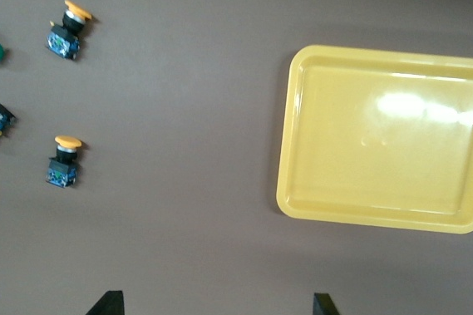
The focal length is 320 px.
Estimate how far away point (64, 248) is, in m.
0.58
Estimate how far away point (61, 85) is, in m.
0.53
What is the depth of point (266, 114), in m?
0.52
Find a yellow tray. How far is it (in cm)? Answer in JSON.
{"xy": [393, 140], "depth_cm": 51.7}
